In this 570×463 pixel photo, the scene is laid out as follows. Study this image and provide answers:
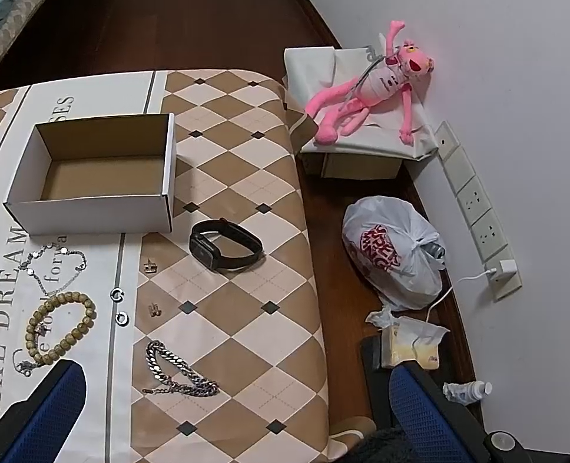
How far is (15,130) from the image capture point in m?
0.427

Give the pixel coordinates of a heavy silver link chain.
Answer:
(179, 371)

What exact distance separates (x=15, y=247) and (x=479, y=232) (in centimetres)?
86.9

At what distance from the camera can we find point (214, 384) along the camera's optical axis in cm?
31.6

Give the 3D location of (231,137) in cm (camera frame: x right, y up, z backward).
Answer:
(-7.0, 12.8, -47.8)

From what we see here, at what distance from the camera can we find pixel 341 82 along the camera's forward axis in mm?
1018

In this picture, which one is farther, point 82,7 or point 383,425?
point 82,7

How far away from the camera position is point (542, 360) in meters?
0.555

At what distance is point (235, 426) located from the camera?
0.986 ft

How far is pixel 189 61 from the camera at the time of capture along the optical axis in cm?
127.4

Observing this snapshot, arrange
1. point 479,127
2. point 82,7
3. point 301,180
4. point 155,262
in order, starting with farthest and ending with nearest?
point 82,7
point 301,180
point 479,127
point 155,262

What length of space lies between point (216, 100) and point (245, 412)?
42.4 cm

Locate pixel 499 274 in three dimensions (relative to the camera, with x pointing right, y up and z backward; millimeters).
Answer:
(429, -75, -629)

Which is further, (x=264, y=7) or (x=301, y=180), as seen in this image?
(x=264, y=7)

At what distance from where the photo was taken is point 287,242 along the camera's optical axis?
41.0cm

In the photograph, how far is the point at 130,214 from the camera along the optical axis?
0.349m

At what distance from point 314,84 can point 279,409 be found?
34.89 inches

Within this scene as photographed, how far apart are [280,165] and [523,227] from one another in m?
0.518

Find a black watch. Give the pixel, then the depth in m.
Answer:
(226, 245), 0.395 m
